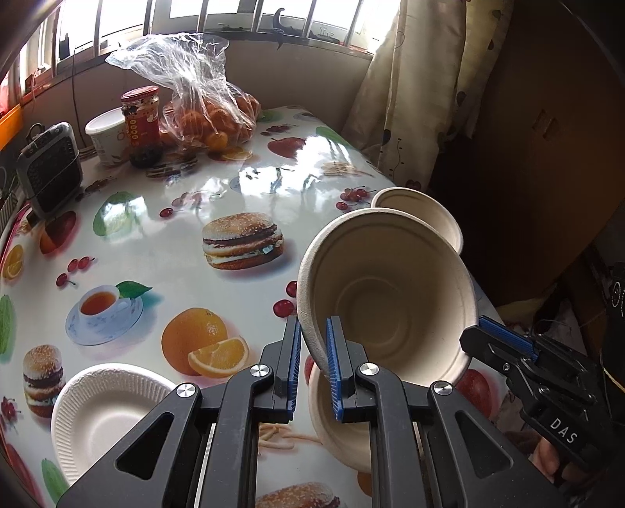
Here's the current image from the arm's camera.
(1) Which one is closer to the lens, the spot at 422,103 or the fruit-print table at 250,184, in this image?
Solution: the fruit-print table at 250,184
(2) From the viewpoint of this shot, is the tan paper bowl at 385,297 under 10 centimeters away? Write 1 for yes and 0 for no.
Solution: 0
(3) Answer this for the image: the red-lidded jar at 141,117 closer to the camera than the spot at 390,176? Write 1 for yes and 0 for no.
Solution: 1
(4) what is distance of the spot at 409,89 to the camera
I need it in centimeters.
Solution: roughly 41.2 centimeters
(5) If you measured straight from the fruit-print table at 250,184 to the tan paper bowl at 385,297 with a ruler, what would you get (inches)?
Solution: roughly 10.0 inches
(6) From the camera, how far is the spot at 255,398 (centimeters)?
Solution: roughly 7.0 centimeters
